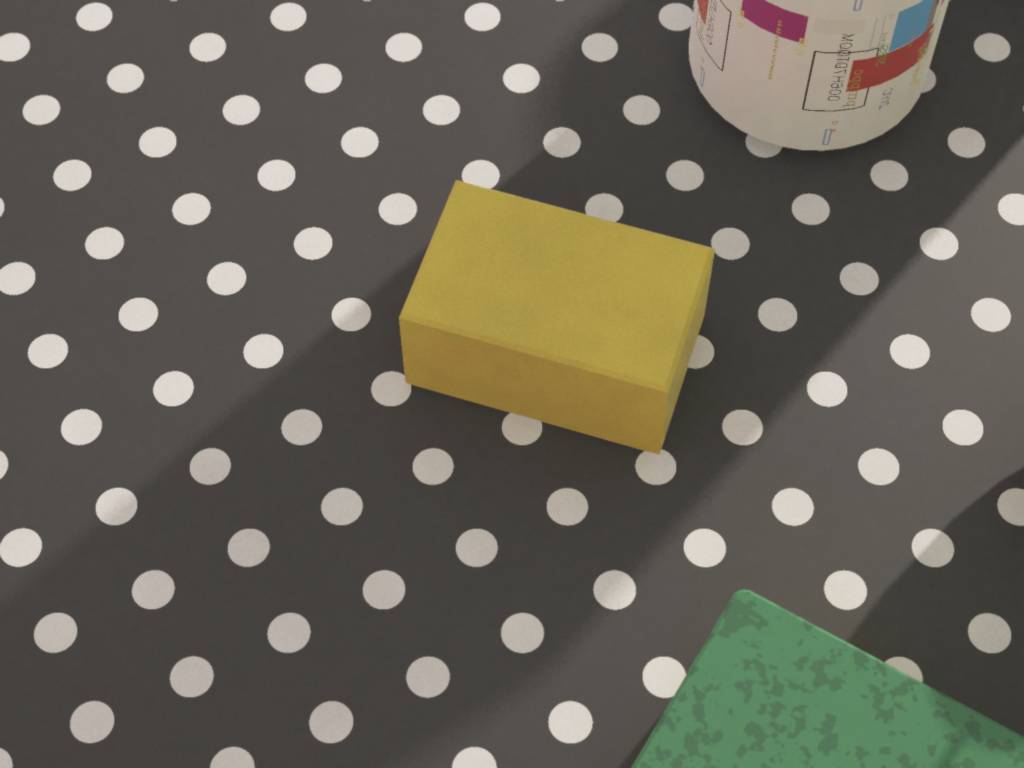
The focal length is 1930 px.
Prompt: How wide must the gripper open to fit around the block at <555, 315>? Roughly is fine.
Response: 7 centimeters

